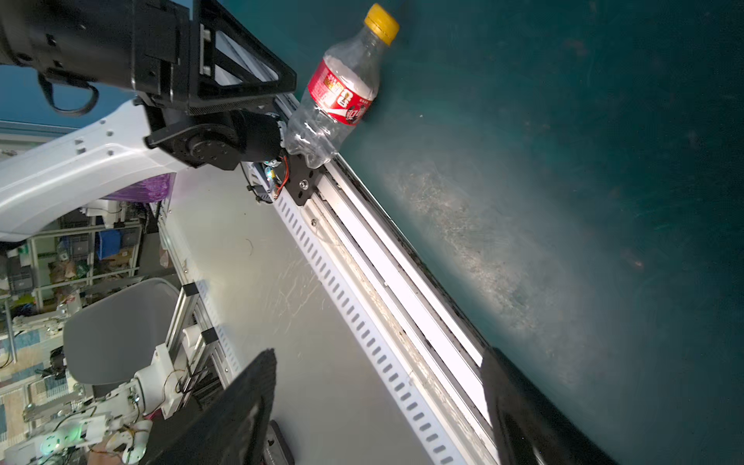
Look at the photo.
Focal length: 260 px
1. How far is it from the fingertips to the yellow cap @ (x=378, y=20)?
Approximately 25.0 centimeters
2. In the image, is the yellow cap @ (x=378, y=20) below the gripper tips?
No
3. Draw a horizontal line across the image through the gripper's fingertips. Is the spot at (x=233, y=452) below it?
Yes
